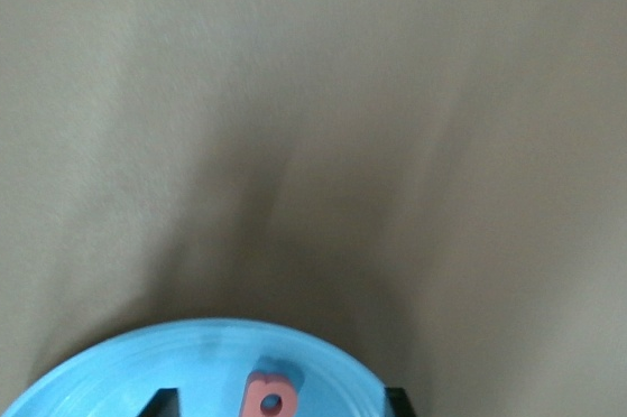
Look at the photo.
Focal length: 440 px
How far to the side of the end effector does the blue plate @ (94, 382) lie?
8.0 cm left
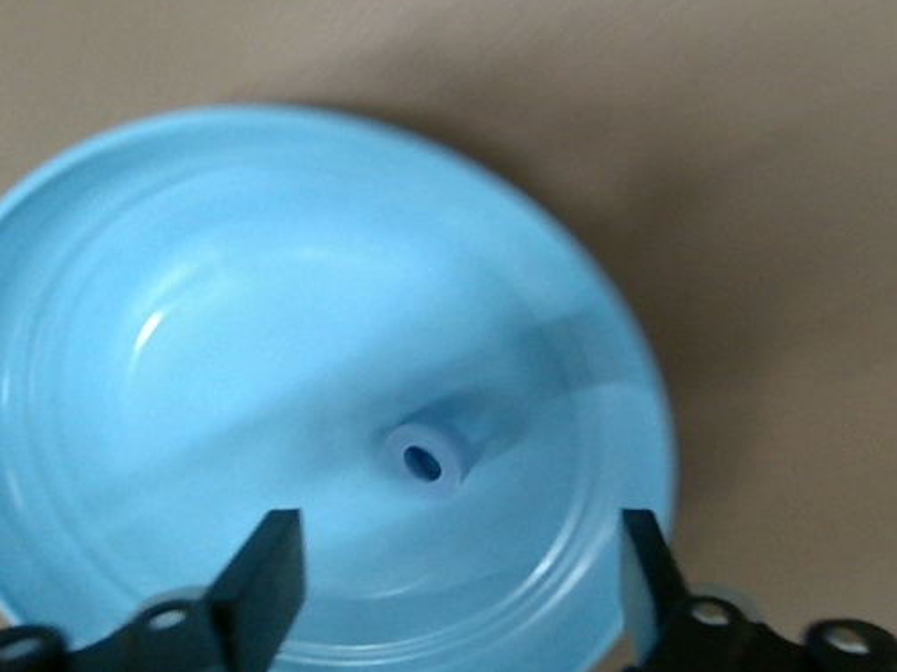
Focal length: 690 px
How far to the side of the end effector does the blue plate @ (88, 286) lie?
9.9 cm left
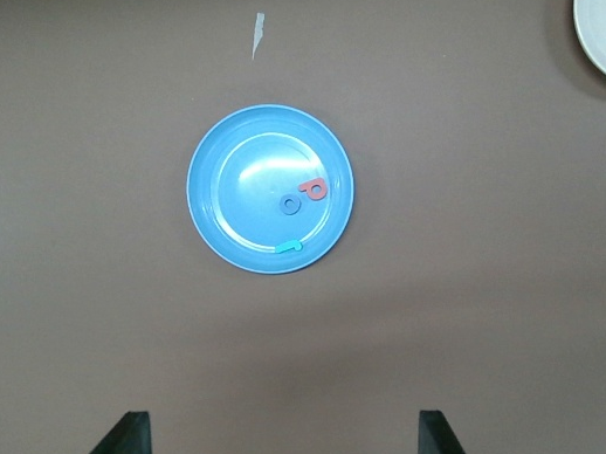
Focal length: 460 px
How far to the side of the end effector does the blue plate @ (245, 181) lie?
7.5 cm left
